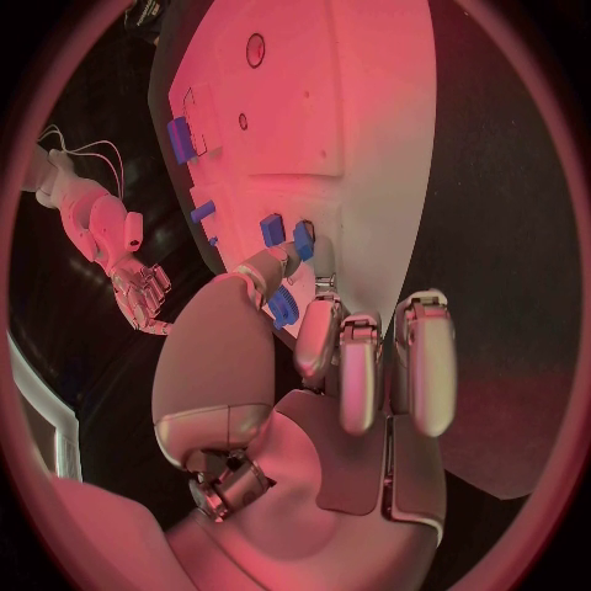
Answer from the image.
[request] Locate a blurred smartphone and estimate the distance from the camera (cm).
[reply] blurred smartphone not found
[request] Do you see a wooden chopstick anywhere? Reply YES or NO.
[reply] NO
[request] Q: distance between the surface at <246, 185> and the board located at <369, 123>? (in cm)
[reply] 13.8
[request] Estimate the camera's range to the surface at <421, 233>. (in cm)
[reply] 8.0
